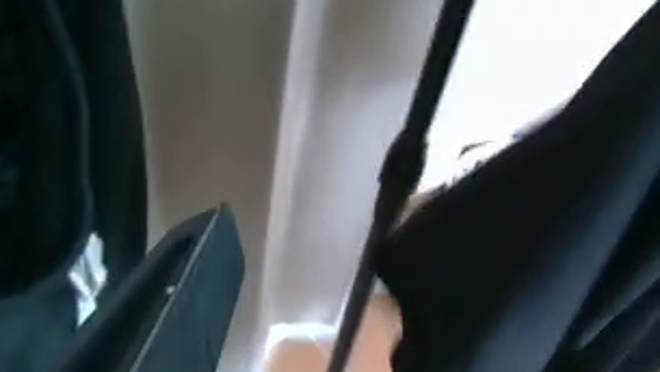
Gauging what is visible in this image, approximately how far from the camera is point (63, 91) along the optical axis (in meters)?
0.310

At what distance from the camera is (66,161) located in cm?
30.3

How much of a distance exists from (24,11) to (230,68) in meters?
0.422

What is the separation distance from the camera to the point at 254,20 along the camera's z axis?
0.691 metres

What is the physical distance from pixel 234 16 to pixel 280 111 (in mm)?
132

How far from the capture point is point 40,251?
0.943 ft

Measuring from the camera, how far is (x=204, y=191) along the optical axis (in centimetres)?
86.4

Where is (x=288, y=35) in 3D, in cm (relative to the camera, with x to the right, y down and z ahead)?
(-3.5, -14.3, 71.1)

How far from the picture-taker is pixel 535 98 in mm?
1089

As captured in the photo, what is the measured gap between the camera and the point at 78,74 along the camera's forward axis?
0.311 meters

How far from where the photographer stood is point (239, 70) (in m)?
0.735

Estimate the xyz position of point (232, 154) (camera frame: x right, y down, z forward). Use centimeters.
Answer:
(-10.4, -3.3, 82.5)

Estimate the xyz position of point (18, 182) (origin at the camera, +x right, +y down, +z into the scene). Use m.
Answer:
(-0.122, 0.000, 0.307)

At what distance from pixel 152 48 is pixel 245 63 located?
8.9 cm

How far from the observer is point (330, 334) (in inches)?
55.76
